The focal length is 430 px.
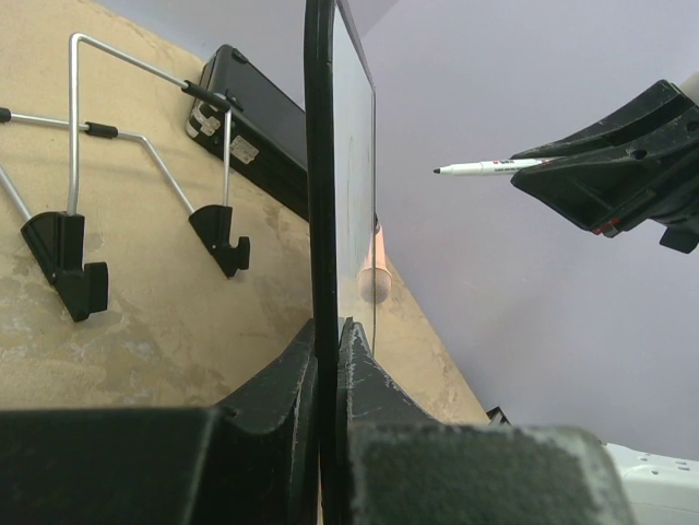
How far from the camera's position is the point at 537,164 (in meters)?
0.293

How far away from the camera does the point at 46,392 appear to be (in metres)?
0.228

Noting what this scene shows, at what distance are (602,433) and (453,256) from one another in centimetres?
36.0

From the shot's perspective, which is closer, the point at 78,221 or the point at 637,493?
the point at 78,221

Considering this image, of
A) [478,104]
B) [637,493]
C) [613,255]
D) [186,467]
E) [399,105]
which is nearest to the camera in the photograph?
[186,467]

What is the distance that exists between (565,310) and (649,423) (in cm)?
19.9

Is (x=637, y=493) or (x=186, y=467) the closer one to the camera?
(x=186, y=467)

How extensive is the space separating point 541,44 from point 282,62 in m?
0.444

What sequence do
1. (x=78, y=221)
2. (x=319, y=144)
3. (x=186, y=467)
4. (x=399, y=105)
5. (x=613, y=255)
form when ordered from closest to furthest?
(x=186, y=467) → (x=319, y=144) → (x=78, y=221) → (x=613, y=255) → (x=399, y=105)

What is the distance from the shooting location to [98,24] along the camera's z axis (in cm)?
48.7

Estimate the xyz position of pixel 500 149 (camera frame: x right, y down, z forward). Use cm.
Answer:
(24.1, -19.5, 71.0)

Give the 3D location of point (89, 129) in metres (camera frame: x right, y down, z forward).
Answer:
(-0.231, -0.117, 0.363)

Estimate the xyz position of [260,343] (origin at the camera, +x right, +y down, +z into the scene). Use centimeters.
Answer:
(-8.6, 7.0, 38.2)

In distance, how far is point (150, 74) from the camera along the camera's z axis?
506mm

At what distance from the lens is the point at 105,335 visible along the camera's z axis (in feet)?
0.892

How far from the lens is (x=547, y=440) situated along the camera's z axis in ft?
0.130

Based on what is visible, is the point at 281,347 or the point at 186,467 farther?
the point at 281,347

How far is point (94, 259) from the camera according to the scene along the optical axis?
0.299 meters

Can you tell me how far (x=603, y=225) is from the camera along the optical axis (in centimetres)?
31.6

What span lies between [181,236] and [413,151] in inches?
20.16

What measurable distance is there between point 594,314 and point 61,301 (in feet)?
2.221

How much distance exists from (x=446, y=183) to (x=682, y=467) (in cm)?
51.6

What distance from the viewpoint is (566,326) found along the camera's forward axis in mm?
672
